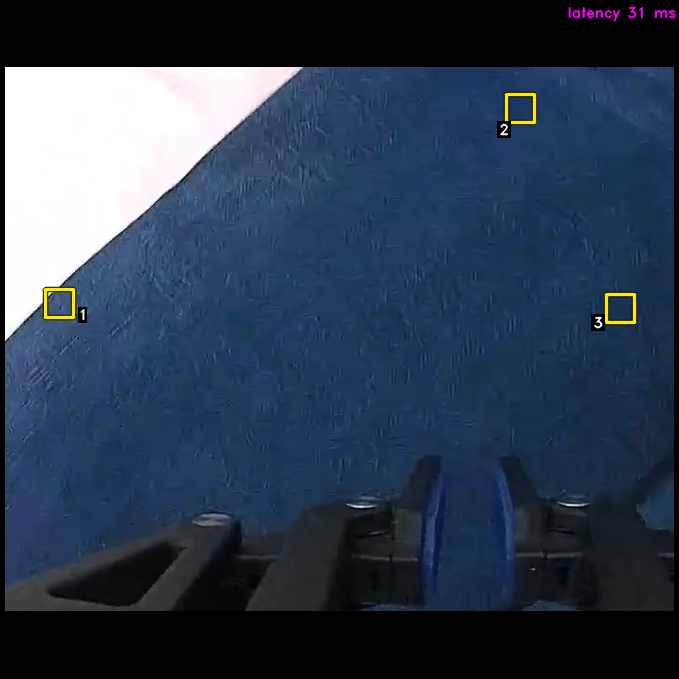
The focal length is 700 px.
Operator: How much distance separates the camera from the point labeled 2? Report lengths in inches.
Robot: 8 in
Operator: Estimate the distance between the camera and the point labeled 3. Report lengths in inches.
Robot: 7 in
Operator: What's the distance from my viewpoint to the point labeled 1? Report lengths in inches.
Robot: 9 in
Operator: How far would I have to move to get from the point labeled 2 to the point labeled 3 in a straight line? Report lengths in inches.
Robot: 3 in
